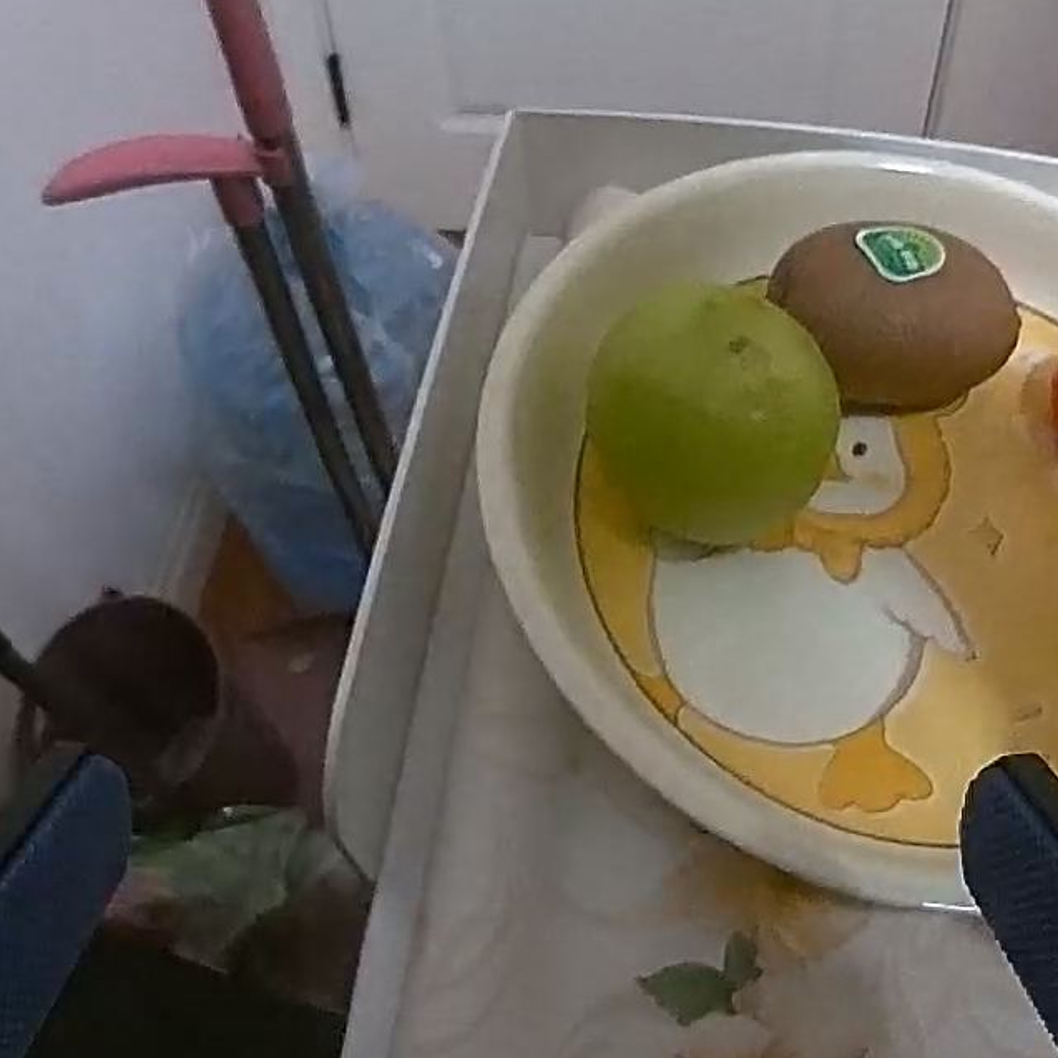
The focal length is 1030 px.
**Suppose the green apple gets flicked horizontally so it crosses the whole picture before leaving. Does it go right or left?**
left

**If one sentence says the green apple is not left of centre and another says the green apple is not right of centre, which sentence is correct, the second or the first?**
the first

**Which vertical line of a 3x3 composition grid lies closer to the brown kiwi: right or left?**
right

